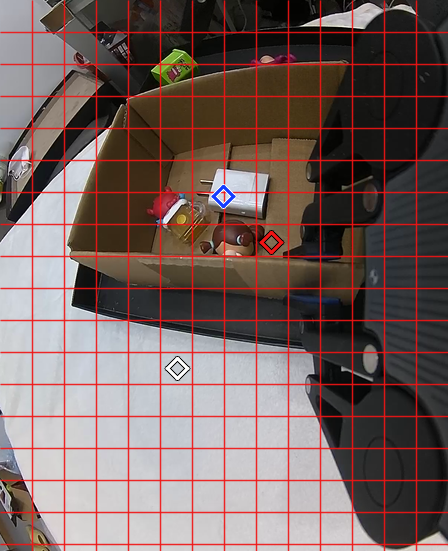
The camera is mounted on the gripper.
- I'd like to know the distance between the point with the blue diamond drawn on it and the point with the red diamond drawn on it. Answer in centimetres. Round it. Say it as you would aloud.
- five centimetres
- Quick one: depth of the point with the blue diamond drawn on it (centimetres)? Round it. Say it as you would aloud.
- twenty-two centimetres
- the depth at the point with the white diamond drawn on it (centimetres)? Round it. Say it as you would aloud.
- twenty-four centimetres
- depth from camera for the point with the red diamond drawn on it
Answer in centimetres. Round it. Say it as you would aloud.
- twenty-one centimetres
